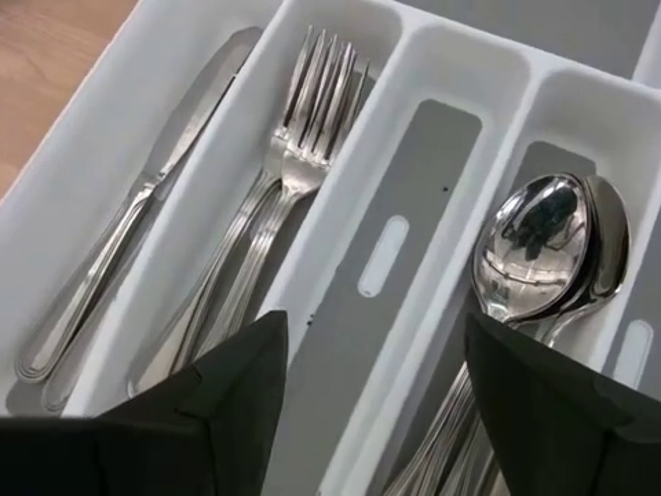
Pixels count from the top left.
Input: To list the knife seen at (69, 309) ahead of the silver fork seen at (305, 152) when naming things across the image from one edge to the other, which edge, right or left, do you begin at?
Output: left
Input: Would pushing the silver fork seen at (305, 152) to the right, as seen from the camera, move it toward the knife seen at (69, 309)?
Output: no
